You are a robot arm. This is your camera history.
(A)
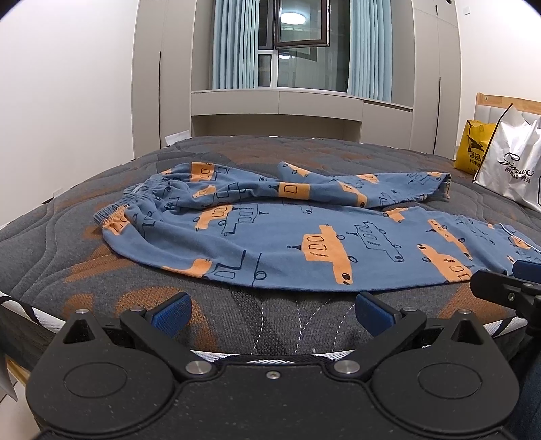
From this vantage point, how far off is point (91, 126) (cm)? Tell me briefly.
Depth: 122.2 centimeters.
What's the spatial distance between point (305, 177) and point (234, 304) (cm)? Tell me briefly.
The distance is about 26.5 centimeters.
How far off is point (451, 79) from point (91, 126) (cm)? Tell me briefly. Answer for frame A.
Roughly 286.4 centimeters in a straight line.
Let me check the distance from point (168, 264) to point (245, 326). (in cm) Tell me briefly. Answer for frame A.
Estimated: 8.5 centimeters.
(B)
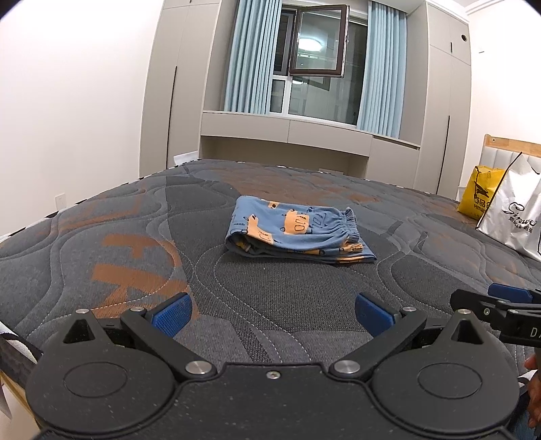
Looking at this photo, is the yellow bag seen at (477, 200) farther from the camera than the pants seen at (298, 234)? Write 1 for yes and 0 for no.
1
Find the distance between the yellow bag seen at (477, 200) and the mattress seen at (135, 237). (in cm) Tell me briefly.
It comes to 120.7 centimeters.
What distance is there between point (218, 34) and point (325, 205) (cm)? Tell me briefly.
It comes to 187.4 centimeters.
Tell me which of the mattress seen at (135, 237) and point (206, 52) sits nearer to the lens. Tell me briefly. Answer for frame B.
I'd say the mattress seen at (135, 237).
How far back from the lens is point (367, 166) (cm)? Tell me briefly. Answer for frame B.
186.2 centimeters.
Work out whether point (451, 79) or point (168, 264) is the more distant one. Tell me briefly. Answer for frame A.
Point (451, 79).
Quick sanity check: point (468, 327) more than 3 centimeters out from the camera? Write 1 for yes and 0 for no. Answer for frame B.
1
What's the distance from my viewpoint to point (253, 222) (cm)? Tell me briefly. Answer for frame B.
Depth: 35.2 centimeters.
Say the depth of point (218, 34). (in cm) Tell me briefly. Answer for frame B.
The camera is 155.5 centimeters from point (218, 34).
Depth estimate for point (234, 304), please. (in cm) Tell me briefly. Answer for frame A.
Its depth is about 16.6 centimeters.
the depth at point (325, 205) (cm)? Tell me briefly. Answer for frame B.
Roughly 69.4 centimeters from the viewpoint.
